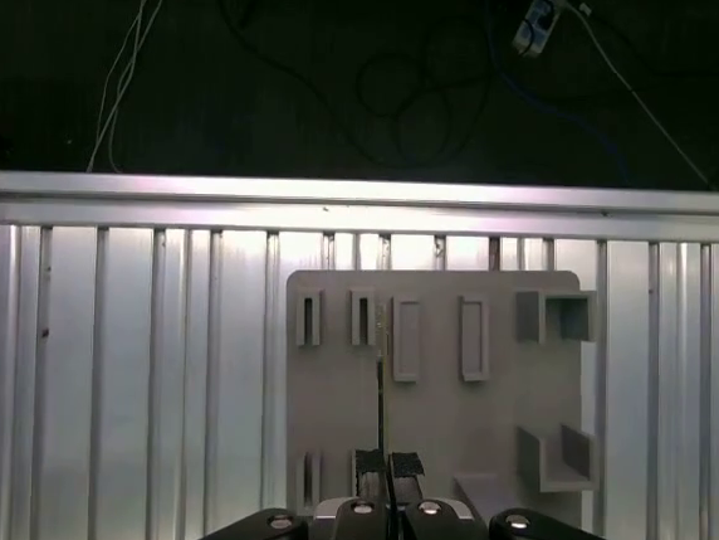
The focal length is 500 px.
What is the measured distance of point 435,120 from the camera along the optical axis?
3.975ft

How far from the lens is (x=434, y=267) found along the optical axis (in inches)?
14.11

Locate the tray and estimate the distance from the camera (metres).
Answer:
[487, 414], 0.346 metres

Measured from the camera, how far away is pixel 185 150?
1.182m

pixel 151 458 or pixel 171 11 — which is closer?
pixel 151 458

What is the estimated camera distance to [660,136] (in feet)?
4.056

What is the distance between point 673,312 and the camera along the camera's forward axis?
0.365m

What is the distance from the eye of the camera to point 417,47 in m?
1.220

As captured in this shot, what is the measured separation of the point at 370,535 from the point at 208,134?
1207mm

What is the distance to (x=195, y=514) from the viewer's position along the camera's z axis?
0.342 meters

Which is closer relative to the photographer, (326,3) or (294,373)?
(294,373)

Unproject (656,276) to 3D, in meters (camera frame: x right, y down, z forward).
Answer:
(0.221, 0.005, 0.370)

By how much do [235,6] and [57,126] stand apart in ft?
1.691

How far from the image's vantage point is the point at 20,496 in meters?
0.336

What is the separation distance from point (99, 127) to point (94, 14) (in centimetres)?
28.3

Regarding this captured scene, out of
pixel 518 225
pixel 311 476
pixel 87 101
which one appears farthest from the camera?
pixel 87 101

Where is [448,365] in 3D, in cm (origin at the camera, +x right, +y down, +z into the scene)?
(6.2, 6.7, 34.7)

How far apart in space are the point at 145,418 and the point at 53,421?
64 mm
